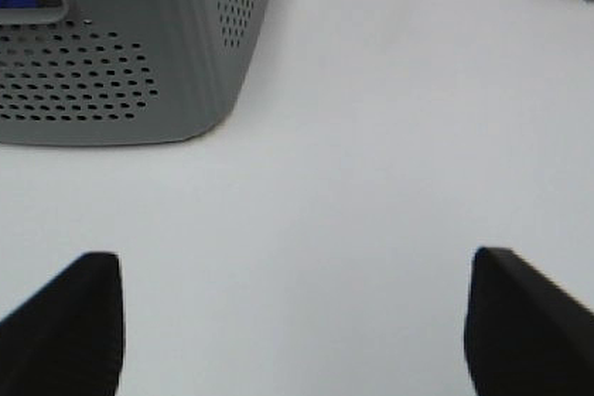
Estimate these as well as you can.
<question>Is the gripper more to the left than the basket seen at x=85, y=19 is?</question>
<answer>No.</answer>
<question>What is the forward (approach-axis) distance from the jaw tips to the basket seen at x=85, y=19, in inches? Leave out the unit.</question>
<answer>10.6</answer>
